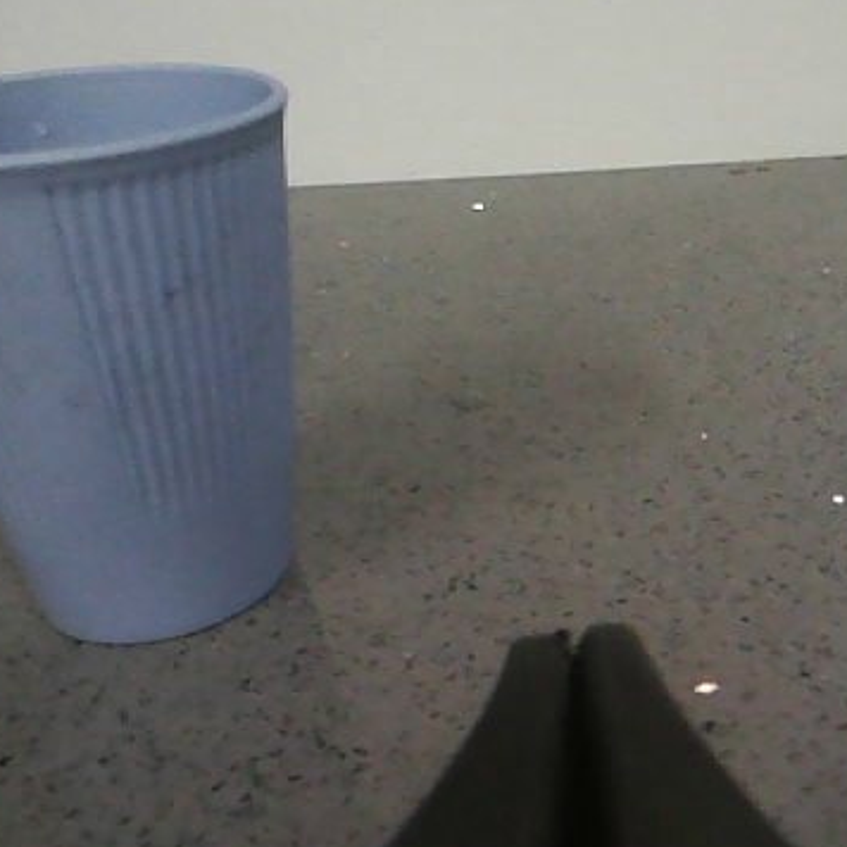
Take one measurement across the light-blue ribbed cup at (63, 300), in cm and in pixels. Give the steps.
Physical size ≈ 12.2 cm
Edges: (50, 73), (83, 638)
Apparent size = √((83 − 50)² + (638 − 73)²) = 566 px
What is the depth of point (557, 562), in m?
0.268
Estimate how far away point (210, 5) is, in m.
0.523
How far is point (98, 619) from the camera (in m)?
0.243
